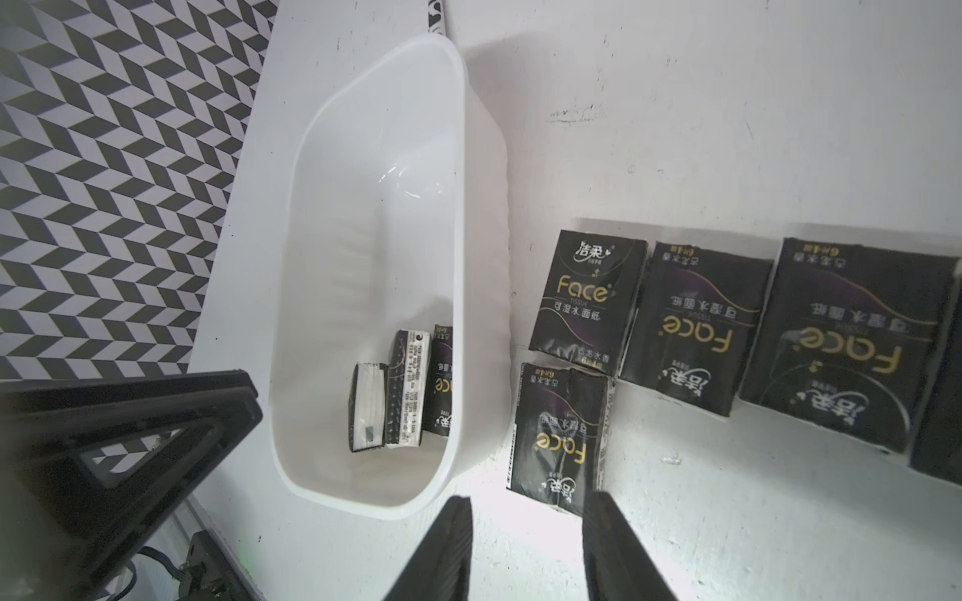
Sweeping sideways from the photo's centre, which direction gets you to the edge without ever passing the packet at (x=703, y=297), left or right?
[a] left
[b] right
a

Suppose two grippers wait at opposite side edges of the image. Which one, left or right, has the longer reach to the packet at (x=703, y=297)?
[a] right
[b] left
b

